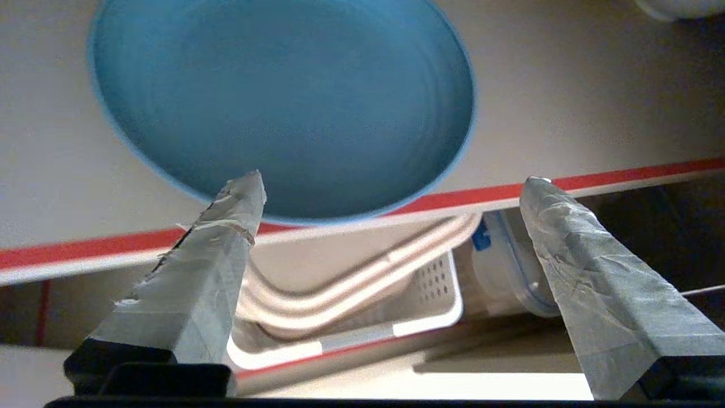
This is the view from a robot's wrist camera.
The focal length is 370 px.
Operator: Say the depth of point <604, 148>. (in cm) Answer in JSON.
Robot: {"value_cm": 26.3}
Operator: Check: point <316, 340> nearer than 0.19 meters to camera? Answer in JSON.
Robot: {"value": false}
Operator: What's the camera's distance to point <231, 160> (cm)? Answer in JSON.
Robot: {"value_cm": 18.6}
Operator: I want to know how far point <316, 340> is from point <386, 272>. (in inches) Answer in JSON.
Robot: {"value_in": 5.3}
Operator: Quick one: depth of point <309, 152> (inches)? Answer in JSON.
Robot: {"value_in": 7.9}
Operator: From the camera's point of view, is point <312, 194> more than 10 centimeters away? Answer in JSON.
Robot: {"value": true}
